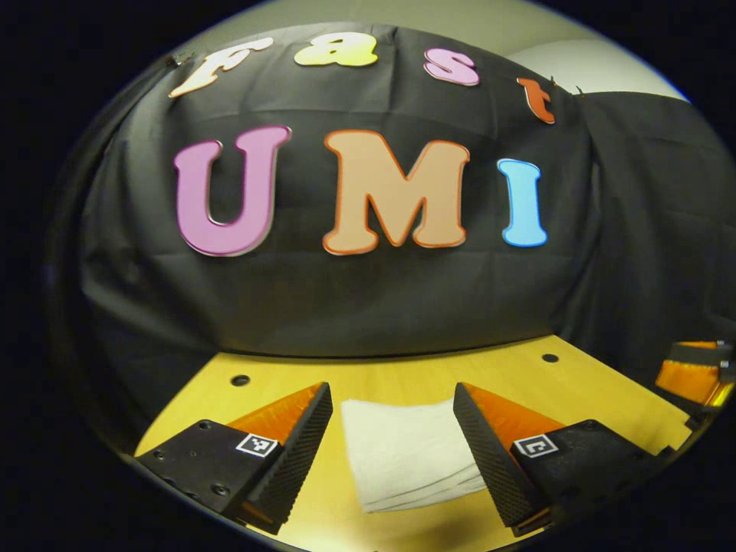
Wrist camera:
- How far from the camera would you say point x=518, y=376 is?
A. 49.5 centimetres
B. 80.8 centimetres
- A.
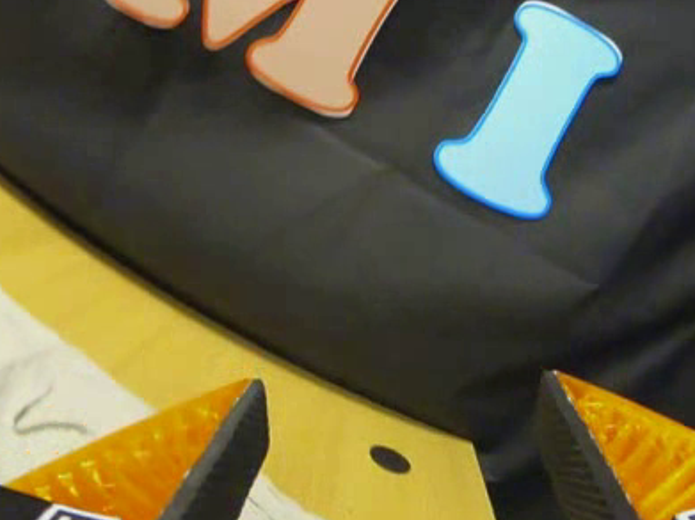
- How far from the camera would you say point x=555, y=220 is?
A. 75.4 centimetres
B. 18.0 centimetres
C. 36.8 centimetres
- A.
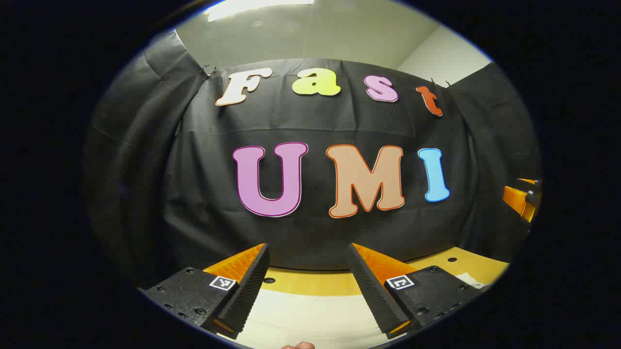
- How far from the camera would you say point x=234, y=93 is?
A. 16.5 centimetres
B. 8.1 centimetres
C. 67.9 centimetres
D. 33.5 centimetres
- C.
